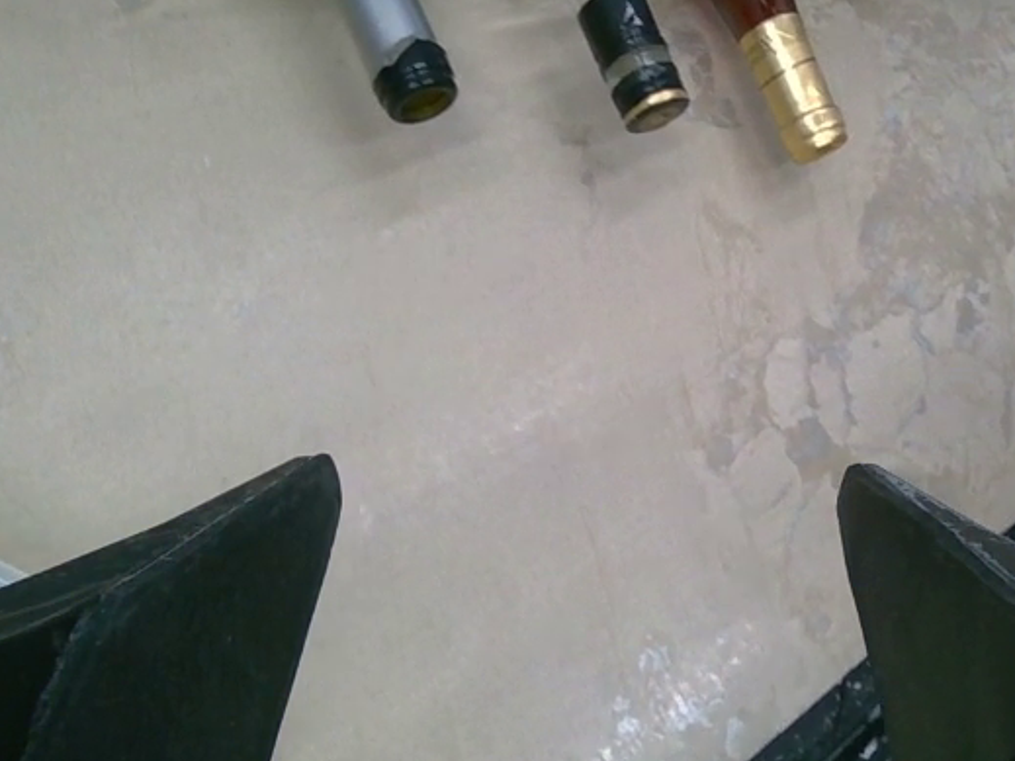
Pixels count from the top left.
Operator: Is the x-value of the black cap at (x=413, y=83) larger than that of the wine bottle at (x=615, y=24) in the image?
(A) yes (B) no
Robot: B
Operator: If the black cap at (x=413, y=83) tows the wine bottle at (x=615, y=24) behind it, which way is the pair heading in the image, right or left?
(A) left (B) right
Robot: A
